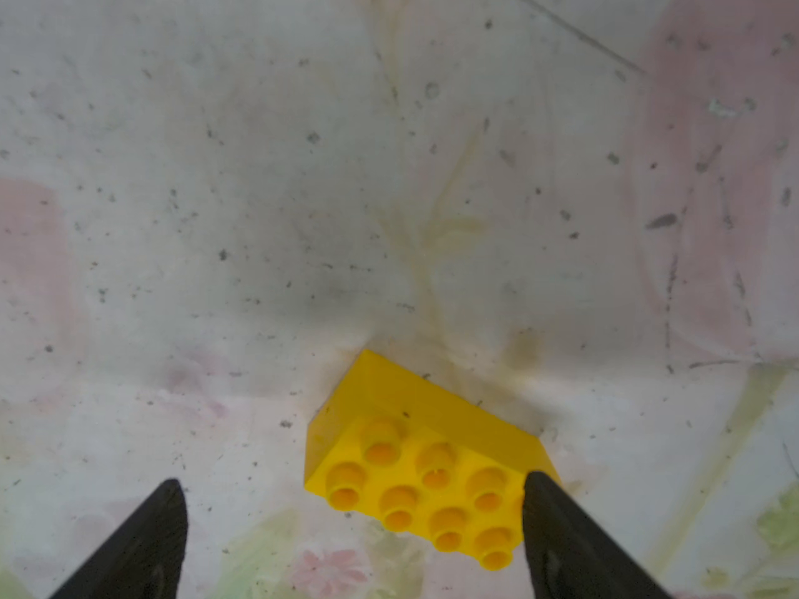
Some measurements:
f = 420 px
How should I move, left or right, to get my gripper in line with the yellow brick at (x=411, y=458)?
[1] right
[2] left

[1] right

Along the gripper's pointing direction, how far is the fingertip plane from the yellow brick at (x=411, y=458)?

1.0 centimeters

